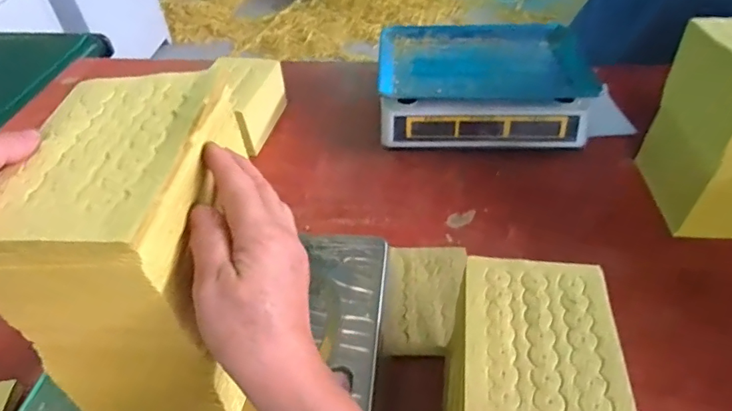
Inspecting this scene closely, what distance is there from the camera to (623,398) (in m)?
0.34

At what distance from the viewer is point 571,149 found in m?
0.72

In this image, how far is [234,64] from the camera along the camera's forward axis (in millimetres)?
834

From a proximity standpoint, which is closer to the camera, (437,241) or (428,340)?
(428,340)

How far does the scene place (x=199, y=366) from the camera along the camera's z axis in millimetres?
321

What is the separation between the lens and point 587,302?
1.300ft

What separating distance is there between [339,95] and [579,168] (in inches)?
17.89

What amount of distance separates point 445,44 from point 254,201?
644mm

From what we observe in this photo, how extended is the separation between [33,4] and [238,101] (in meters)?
1.74

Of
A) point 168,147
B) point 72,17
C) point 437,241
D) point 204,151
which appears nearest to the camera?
point 168,147

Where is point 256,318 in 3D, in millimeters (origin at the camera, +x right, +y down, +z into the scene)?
(-57, 59, 248)

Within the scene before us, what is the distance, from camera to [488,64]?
76.2 centimetres

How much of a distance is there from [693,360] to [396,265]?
0.34 metres

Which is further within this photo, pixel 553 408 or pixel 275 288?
pixel 553 408

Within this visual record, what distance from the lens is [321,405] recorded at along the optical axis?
243 millimetres

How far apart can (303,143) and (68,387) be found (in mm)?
541

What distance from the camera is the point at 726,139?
52.2 cm

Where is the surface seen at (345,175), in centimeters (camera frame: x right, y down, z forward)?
(-3.2, -4.8, 75.5)

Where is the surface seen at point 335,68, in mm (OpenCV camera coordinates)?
(-63, -279, 965)

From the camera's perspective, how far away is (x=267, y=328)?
248 millimetres

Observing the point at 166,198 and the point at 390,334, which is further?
the point at 390,334

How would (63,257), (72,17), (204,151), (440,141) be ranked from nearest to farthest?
(63,257) → (204,151) → (440,141) → (72,17)

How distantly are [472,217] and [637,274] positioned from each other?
215 millimetres
